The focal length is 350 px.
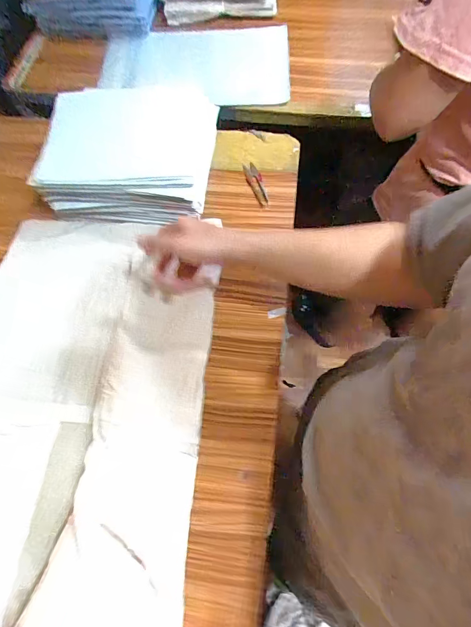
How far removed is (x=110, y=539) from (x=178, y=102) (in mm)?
668

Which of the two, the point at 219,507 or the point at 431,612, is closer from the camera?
the point at 431,612

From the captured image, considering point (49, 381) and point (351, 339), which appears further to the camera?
point (351, 339)

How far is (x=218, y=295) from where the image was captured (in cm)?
57.0

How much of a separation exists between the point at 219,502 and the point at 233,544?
5.0 cm

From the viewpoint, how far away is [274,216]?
2.080 ft

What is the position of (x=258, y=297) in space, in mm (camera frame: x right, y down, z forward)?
(36, -26, 573)

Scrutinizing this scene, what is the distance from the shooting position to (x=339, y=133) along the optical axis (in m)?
0.747

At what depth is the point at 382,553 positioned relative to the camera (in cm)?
24.2

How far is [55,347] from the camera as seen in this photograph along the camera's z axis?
1.795 ft

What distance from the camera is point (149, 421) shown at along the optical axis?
0.481 metres

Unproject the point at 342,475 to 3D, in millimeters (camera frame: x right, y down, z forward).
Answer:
(101, 153, 335)

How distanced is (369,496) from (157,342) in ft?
1.181

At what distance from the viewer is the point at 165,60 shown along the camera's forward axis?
872mm

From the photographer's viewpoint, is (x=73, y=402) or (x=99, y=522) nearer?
(x=99, y=522)

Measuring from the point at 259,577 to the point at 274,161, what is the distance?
65.6cm

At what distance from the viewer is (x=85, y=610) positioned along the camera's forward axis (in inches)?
14.90

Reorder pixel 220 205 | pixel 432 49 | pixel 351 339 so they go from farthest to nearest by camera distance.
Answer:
pixel 351 339 → pixel 220 205 → pixel 432 49

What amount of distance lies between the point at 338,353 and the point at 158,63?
1079mm

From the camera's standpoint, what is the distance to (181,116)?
24.98 inches

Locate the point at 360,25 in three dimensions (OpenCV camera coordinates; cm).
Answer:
(28.4, -65.6, 80.6)

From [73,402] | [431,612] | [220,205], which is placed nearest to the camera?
[431,612]

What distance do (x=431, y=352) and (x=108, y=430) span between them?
15.50 inches
